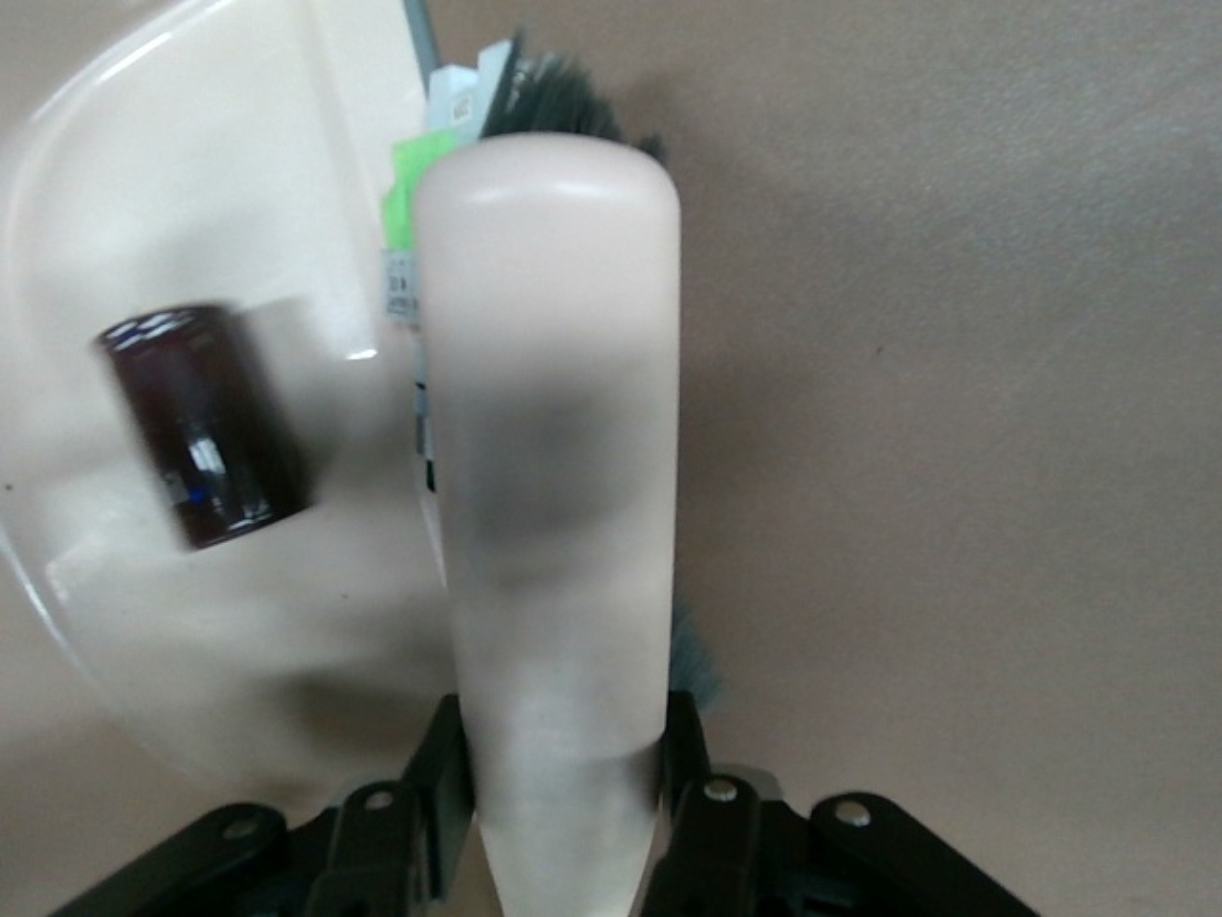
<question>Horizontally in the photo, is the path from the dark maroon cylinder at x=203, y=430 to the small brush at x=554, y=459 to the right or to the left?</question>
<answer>right</answer>
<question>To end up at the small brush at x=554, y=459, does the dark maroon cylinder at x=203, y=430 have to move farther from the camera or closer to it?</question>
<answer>closer</answer>
